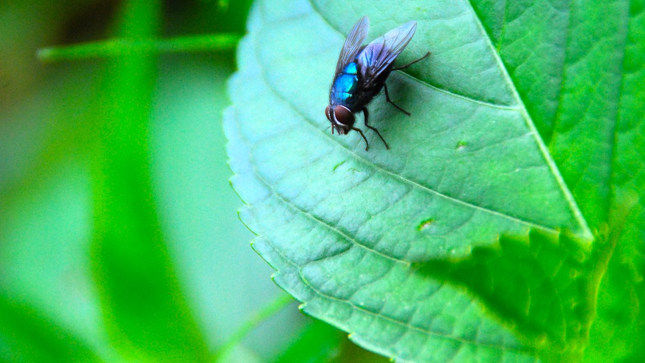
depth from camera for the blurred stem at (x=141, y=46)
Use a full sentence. Measured from the camera, the blurred stem at (x=141, y=46) is 8.0 cm away.
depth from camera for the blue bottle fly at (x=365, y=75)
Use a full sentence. Measured from the camera, the blue bottle fly at (x=365, y=75) is 6.5 cm away.
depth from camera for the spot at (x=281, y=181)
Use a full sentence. Measured from the camera, the spot at (x=281, y=181) is 5.7 cm away.
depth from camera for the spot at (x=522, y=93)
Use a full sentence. Measured from the camera, the spot at (x=522, y=93) is 5.4 cm away.
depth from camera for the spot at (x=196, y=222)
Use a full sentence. Measured from the camera, the spot at (x=196, y=222) is 9.9 cm away.
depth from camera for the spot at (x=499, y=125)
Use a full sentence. Measured from the camera, the spot at (x=499, y=125) is 5.4 cm away.
